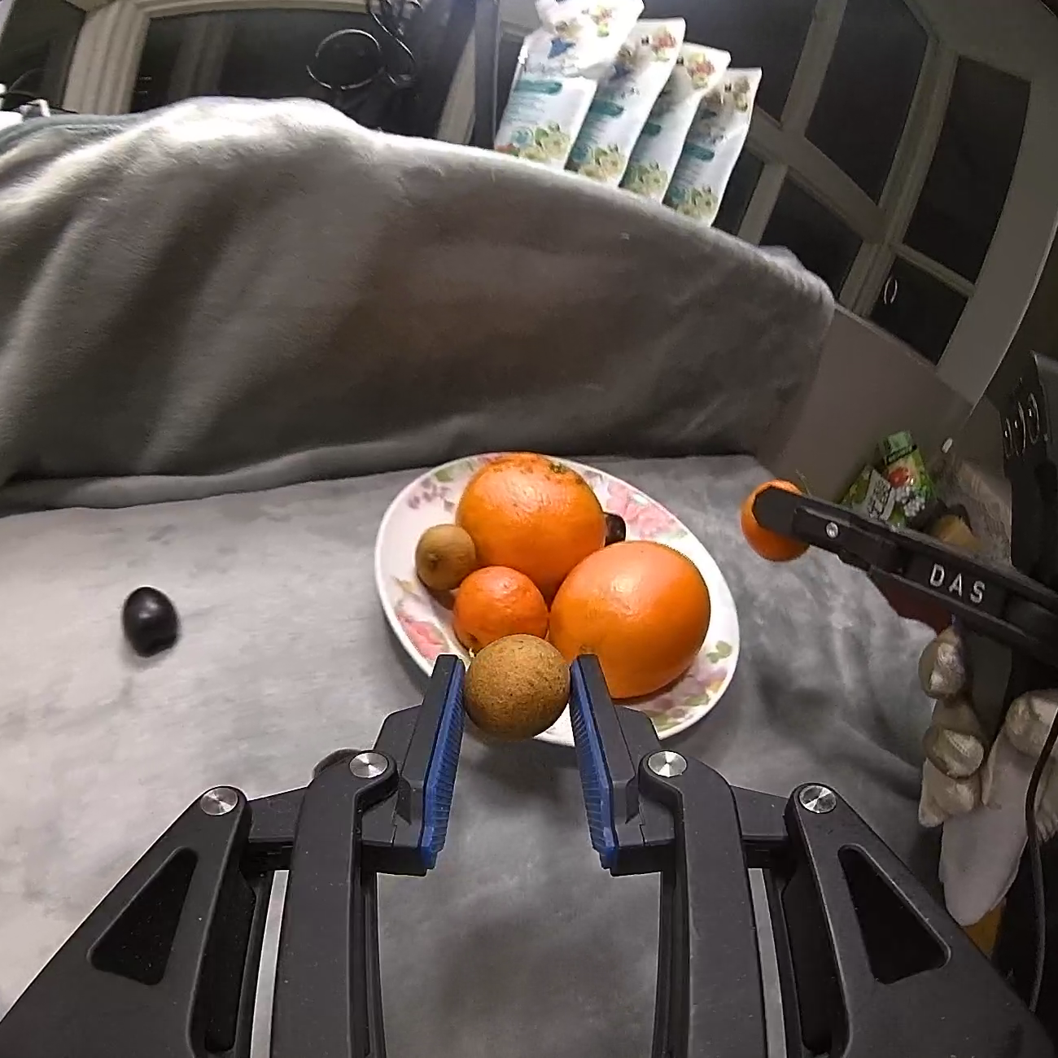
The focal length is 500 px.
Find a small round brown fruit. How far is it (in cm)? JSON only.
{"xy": [518, 686], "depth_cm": 10.8}
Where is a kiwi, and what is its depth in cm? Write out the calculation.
Position in the image: (444, 554)
Endpoints: (440, 525), (450, 588)
Size in the image = √((450 - 440)² + (588 - 525)²) = 64 px
Real size ≈ 2.7 cm
Depth = focal length · real size / size in the image = 500 · 2.7 / 64 = 21.1 cm
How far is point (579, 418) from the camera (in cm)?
35.0
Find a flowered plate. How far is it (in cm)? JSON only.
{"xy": [398, 522], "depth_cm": 22.9}
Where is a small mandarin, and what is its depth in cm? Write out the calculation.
Position in the image: (500, 603)
Endpoints: (452, 617), (542, 596)
Size in the image = √((542 - 452)² + (617 - 596)²) = 92 px
Real size ≈ 3.8 cm
Depth = focal length · real size / size in the image = 500 · 3.8 / 92 = 20.7 cm
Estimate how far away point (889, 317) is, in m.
1.401
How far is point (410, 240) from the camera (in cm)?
20.9
